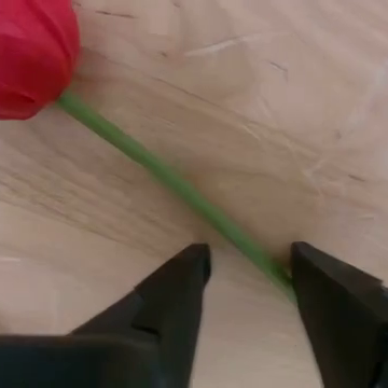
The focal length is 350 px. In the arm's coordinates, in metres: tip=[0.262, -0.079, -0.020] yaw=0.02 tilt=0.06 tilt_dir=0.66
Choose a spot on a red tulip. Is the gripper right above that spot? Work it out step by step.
Red tulip: at (173, 184)
Going straight down, the gripper lands at: (244, 254)
Offset right in the image ≈ -0.022 m
Offset up in the image ≈ 0.023 m
Image right, in the arm's axes = (cos(yaw), sin(yaw)) = (cos(0.02), sin(0.02)) = (1.000, 0.020)
Image up, in the arm's axes = (-sin(yaw), cos(yaw)) = (-0.020, 1.000)
Move = offset right × image right + offset up × image up = -0.022 × (1.000, 0.020) + 0.023 × (-0.020, 1.000) = (-0.022, 0.023) m
New position = tip + move = (0.262, -0.079) + (-0.022, 0.023) = (0.240, -0.056) m
Distance to move = √((-0.022)² + 0.023²) = 0.032 m
Lined up (within 0.02 m)? 0.032 ≥ 0.02, so no
